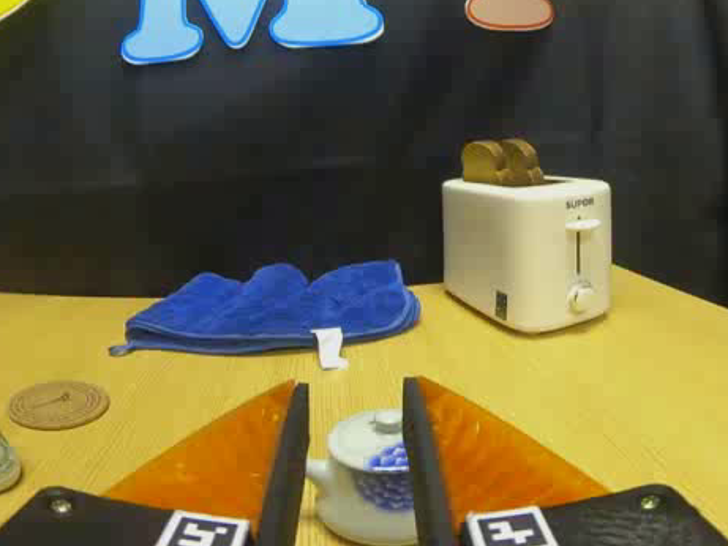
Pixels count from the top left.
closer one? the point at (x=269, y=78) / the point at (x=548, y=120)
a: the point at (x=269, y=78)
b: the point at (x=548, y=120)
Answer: a
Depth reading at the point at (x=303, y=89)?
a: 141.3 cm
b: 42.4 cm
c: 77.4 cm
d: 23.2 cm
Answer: b
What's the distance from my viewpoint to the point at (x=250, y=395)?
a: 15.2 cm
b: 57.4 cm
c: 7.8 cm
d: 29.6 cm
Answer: d
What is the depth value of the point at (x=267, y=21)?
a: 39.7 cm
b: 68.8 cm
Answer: a
